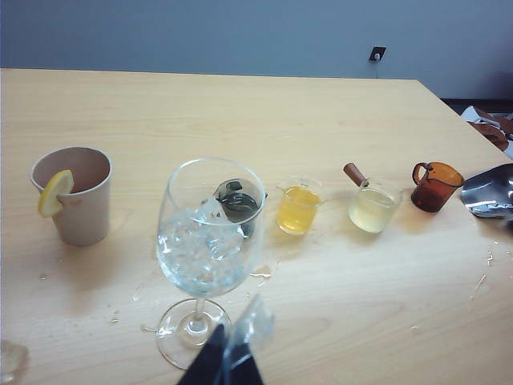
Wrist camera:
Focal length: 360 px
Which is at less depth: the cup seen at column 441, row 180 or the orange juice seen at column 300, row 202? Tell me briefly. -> The orange juice.
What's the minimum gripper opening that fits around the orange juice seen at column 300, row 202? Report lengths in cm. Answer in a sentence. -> My estimate is 4.5 centimetres.
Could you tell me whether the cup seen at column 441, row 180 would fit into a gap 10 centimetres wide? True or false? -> True
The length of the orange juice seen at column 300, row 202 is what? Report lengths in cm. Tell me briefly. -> close to 6.5 centimetres
